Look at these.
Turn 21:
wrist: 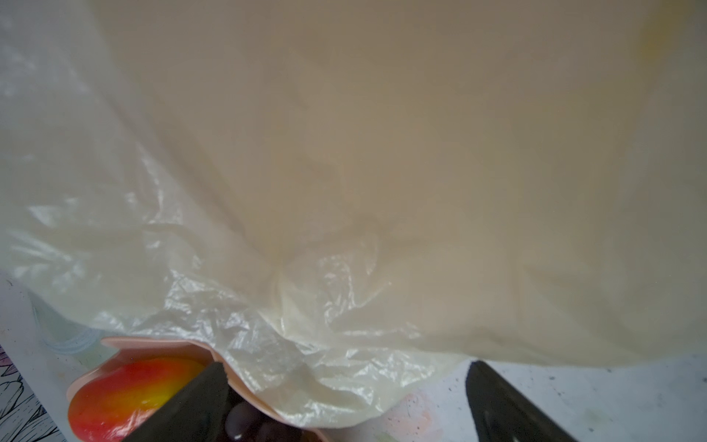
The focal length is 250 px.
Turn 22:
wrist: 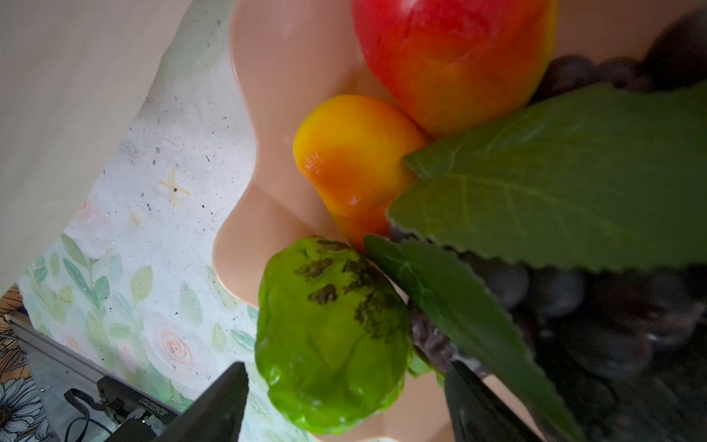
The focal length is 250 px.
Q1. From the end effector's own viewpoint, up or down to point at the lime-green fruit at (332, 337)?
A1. up

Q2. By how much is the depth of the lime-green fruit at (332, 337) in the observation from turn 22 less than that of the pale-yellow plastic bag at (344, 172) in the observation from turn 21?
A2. 2.5 inches

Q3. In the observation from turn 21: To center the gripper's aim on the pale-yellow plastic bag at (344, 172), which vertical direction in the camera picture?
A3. up

